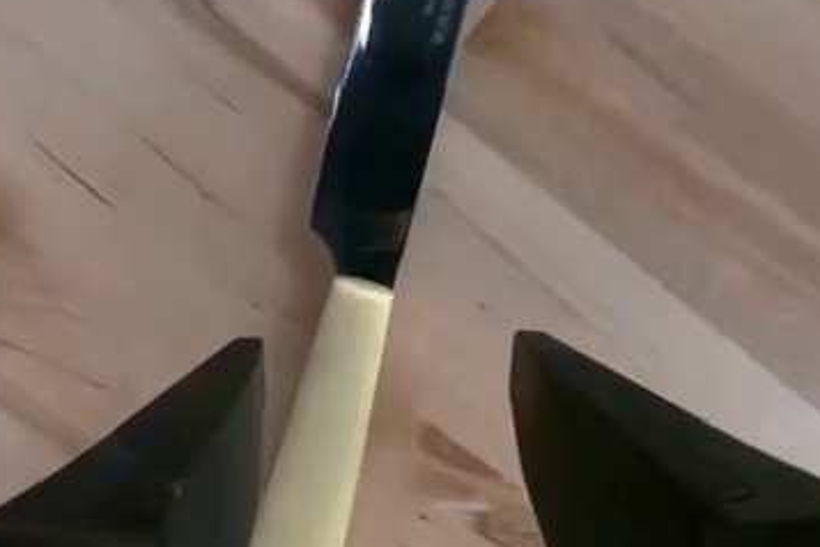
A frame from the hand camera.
planar end effector move to the blade at 375,97: Left: 0.2 cm and up: 3.6 cm
gripper advance to level with the blade at 375,97: 1.6 cm
